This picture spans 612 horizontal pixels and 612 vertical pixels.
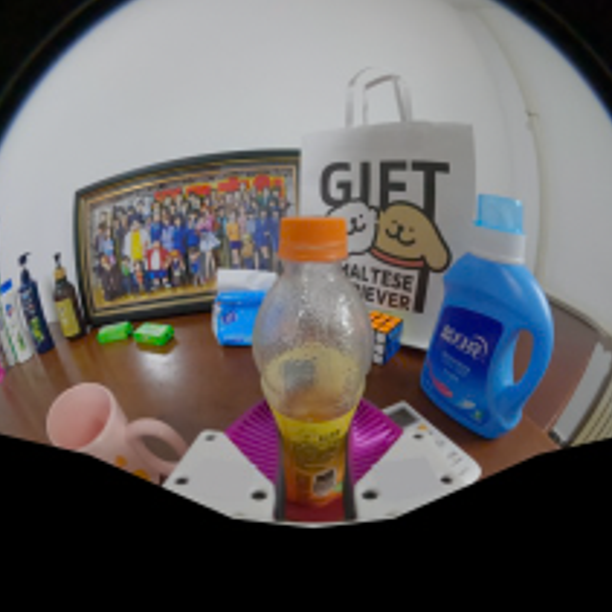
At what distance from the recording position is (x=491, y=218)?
0.548ft

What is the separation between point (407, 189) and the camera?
0.999ft

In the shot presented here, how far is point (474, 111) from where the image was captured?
1.963 ft

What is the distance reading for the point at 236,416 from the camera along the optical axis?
0.872ft

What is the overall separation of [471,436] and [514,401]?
66 millimetres

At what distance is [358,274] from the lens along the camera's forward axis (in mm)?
407

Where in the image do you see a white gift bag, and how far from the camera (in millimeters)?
(390, 207), 333 millimeters

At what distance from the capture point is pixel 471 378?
0.679 feet

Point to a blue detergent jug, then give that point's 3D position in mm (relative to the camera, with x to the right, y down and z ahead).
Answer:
[488, 329], at (166, 23, 186)

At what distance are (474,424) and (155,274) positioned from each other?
0.63 m

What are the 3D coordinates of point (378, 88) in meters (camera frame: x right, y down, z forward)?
(0.212, -0.653, 0.519)

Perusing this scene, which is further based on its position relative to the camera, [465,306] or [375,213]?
[375,213]

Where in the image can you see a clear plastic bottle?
(311, 366)

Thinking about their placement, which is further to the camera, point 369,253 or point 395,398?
point 369,253

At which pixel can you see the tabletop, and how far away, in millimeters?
[163,381], 317 millimeters

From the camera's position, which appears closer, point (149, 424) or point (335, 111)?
point (149, 424)

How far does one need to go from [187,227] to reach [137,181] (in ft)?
0.60

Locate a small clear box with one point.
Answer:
[245,306]

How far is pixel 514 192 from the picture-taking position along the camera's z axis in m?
0.80

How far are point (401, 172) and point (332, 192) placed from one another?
0.428 feet

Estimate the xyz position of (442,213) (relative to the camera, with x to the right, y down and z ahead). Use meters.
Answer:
(0.177, -0.120, 0.280)

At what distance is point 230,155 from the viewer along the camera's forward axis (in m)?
0.47
